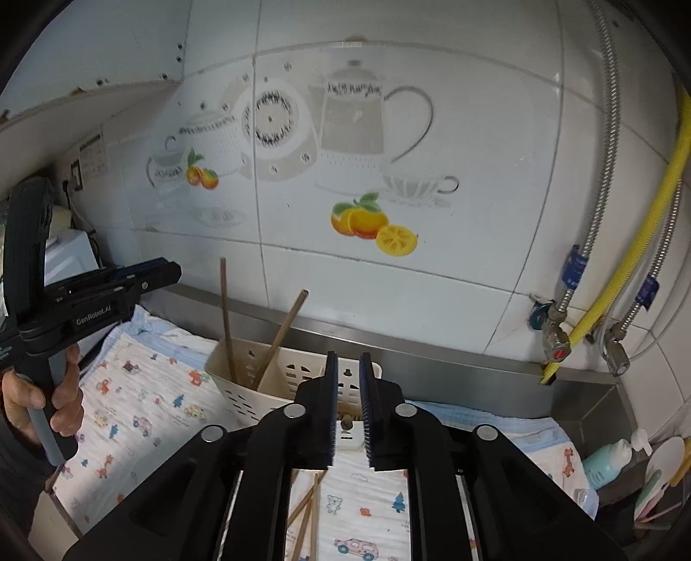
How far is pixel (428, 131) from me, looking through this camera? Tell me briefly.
That's 21.2 cm.

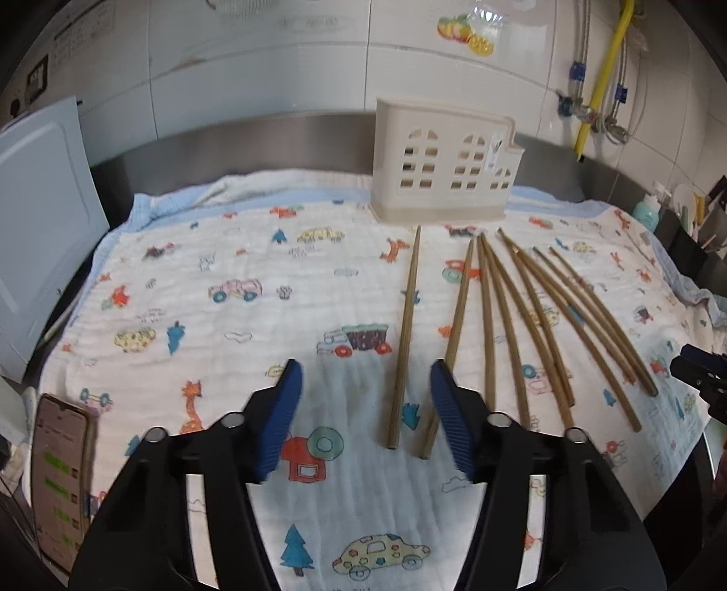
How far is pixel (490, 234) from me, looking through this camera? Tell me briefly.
That's 32.0 cm.

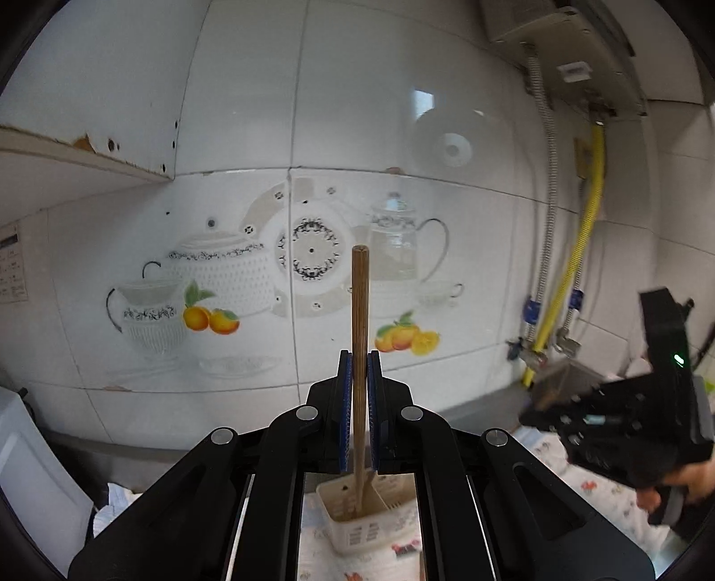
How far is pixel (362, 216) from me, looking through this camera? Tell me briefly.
That's 29.3 cm.

